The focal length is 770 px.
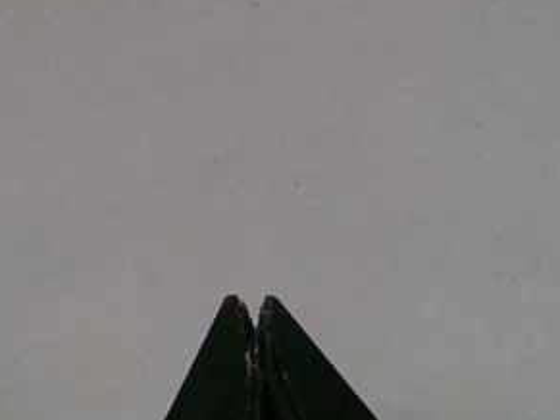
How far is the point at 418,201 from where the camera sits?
382 mm

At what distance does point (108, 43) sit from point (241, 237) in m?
0.210

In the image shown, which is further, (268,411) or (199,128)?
(199,128)

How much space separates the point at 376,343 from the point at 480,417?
0.145 ft

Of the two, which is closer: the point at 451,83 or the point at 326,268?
the point at 326,268

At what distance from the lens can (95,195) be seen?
36.3 centimetres

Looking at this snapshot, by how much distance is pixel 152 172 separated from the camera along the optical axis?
0.381m

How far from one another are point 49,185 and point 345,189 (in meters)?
0.145

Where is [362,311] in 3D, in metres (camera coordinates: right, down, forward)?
(0.032, 0.040, 0.319)

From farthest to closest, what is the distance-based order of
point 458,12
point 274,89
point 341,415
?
1. point 458,12
2. point 274,89
3. point 341,415

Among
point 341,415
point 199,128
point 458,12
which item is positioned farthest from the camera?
point 458,12

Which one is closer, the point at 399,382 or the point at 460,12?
the point at 399,382

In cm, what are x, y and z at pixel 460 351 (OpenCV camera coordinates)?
(6.7, 5.3, 30.9)

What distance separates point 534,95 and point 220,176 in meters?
0.210

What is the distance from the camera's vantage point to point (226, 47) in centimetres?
49.7

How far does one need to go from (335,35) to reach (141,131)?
0.175 meters

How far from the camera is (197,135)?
16.17 inches

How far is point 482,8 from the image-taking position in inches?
22.67

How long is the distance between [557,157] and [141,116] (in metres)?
0.223

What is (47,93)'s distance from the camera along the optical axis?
433 millimetres

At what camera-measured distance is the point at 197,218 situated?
0.356m

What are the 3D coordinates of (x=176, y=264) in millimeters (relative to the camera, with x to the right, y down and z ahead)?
(-45, 23, 330)

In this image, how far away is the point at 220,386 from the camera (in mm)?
81
